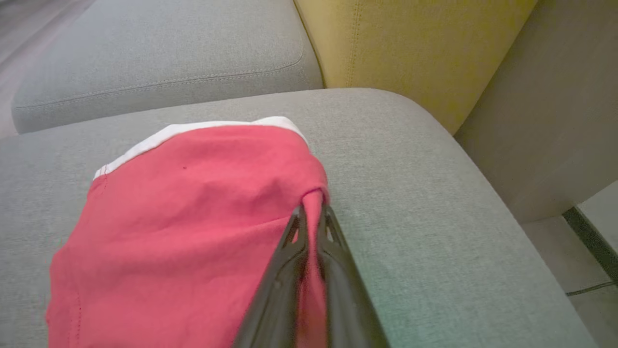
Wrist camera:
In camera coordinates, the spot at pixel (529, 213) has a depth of 52 cm.
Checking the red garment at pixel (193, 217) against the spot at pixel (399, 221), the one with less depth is the red garment at pixel (193, 217).
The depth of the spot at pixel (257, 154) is 15 cm.
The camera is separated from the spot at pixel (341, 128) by 25 cm.
